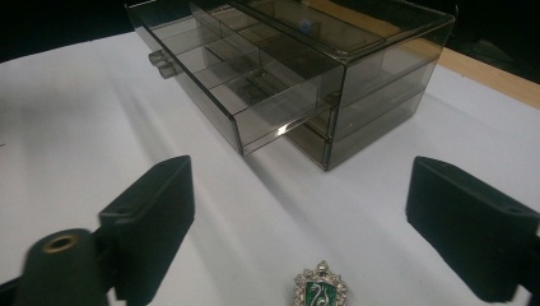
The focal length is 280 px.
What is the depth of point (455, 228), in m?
0.08
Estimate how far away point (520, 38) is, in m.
1.63
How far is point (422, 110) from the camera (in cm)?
30.7
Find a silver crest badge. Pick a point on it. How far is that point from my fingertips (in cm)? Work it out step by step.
Where the fingertips would meet: at (291, 169), depth: about 11.2 cm
Silver crest badge: at (321, 287), depth: about 16.8 cm
Ahead = object depth - fingertip depth = 16.8 - 11.2 = 5.6 cm
Right of the fingertips: about 2.3 cm
Down from the fingertips: about 7.5 cm
Total distance = sqrt(ahead^2 + right^2 + down^2) = sqrt(5.6^2 + 2.3^2 + 7.5^2) = 9.6 cm
